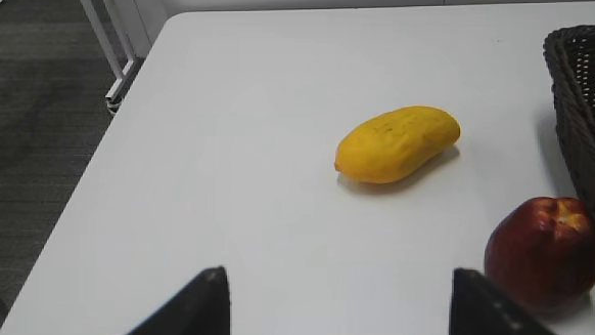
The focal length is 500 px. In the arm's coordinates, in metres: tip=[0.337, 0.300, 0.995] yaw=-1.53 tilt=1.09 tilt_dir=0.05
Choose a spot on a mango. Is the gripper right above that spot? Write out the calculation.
Mango: pixel (398, 144)
Where the gripper would land: below the image
Error right in the image ~ 0.052 m
Error up in the image ~ 0.253 m
Image right, in the arm's axes = (cos(yaw), sin(yaw)) = (cos(-1.53), sin(-1.53)) = (0.041, -0.999)
Image up, in the arm's axes = (-sin(yaw), cos(yaw)) = (0.999, 0.041)
Move = error right * image right + error up * image up = 0.052 * (0.041, -0.999) + 0.253 * (0.999, 0.041) = (0.255, -0.042) m
Goal = tip + move = (0.337, 0.300) + (0.255, -0.042) = (0.592, 0.258) m
Length of the move = sqrt(0.255**2 + (-0.042)**2) = 0.258 m
Lined up (within 0.02 m)? 0.258 >= 0.02, so no
